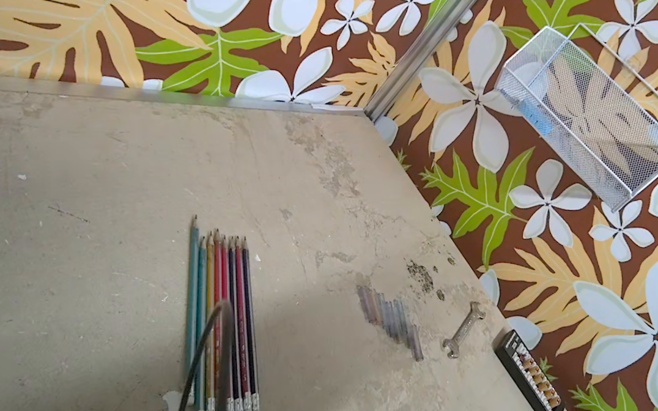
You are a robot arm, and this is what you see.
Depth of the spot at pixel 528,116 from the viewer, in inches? approx. 24.1 inches
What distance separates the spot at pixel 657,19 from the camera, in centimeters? approx. 54.6 centimeters
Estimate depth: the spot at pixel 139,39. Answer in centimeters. approx. 54.3 centimeters
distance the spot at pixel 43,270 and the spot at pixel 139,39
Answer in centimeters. approx. 27.7 centimeters
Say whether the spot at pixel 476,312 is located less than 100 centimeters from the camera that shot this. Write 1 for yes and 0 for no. 1
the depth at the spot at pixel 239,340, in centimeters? approx. 42.6 centimeters
